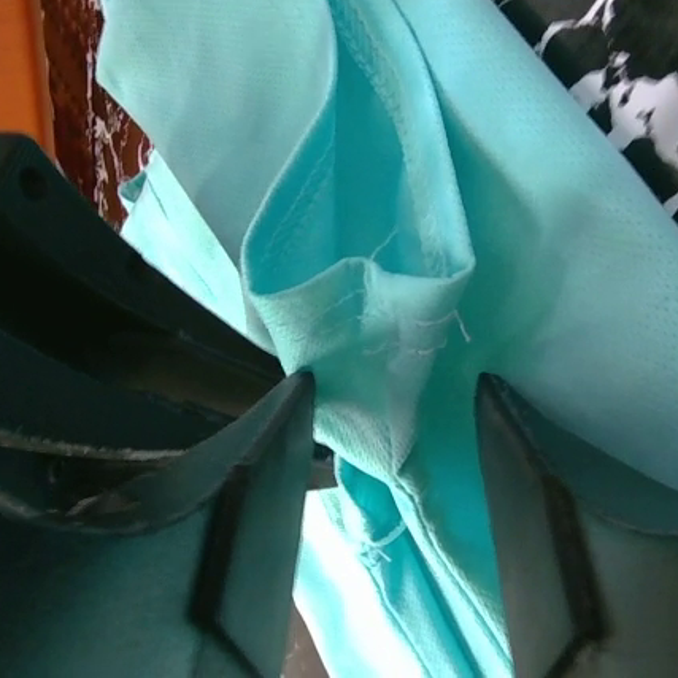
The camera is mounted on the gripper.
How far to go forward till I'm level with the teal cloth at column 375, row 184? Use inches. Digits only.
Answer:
1.1
